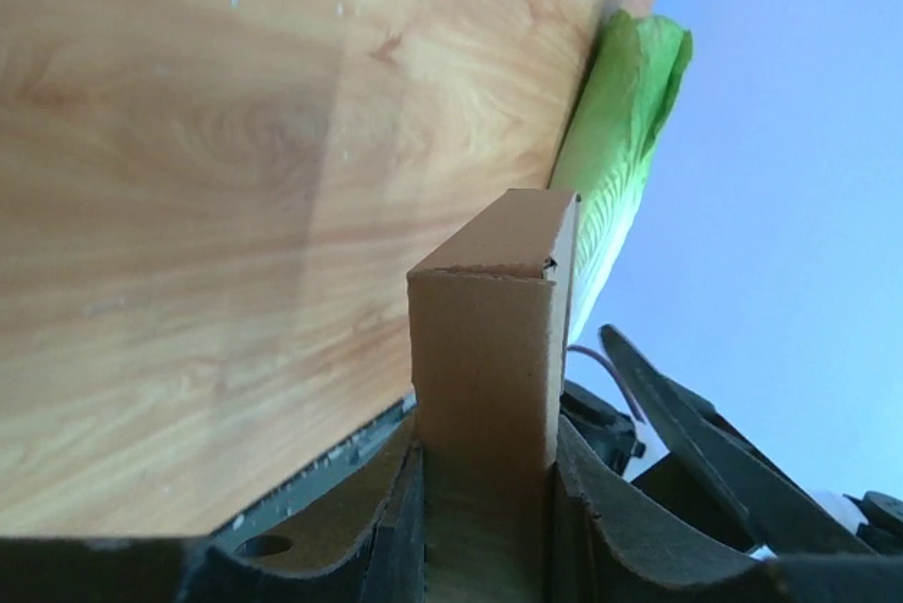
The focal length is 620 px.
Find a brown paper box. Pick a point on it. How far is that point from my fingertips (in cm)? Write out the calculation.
Where the fingertips would meet: at (486, 415), depth ~ 14.9 cm
Brown paper box: at (492, 279), depth ~ 10.0 cm
Ahead = object depth - fingertip depth = 10.0 - 14.9 = -4.9 cm
Right of the fingertips ~ 0.1 cm
Down from the fingertips ~ -2.7 cm
Straight-line distance = sqrt(ahead**2 + right**2 + down**2) = sqrt((-4.9)**2 + 0.1**2 + (-2.7)**2) = 5.6 cm
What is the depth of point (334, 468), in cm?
35.4
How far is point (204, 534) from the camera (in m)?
0.249
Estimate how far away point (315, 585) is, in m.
0.056
